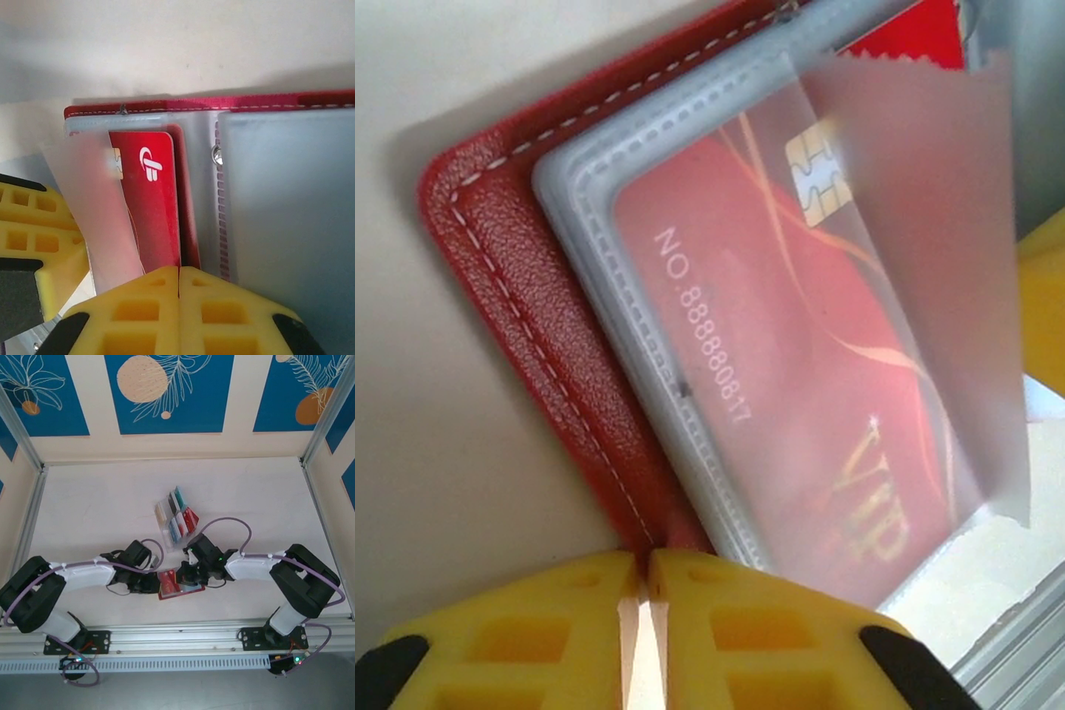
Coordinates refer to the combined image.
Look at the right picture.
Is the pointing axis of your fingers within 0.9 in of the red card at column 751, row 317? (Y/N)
N
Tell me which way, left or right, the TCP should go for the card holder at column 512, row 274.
left
